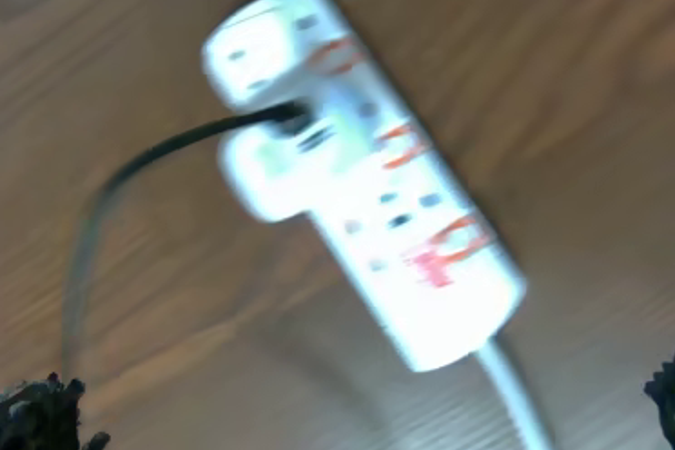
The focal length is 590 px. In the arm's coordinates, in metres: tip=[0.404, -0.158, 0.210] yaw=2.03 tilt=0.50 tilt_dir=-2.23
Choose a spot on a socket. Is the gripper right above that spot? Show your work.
Socket: pixel (371, 198)
Going straight down, the gripper lands at: (442, 273)
Offset right in the picture ≈ -0.035 m
Offset up in the picture ≈ 0.035 m
Picture right, in the arm's axes = (cos(yaw), sin(yaw)) = (cos(2.03), sin(2.03)) = (-0.443, 0.896)
Picture up, in the arm's axes = (-sin(yaw), cos(yaw)) = (-0.896, -0.443)
Move = offset right × picture right + offset up × picture up = -0.035 × (-0.443, 0.896) + 0.035 × (-0.896, -0.443) = (-0.016, -0.047) m
Goal = tip + move = (0.404, -0.158) + (-0.016, -0.047) = (0.388, -0.205) m
Length of the move = √((-0.016)² + (-0.047)²) = 0.050 m
Lined up (within 0.02 m)? 0.050 ≥ 0.02, so no
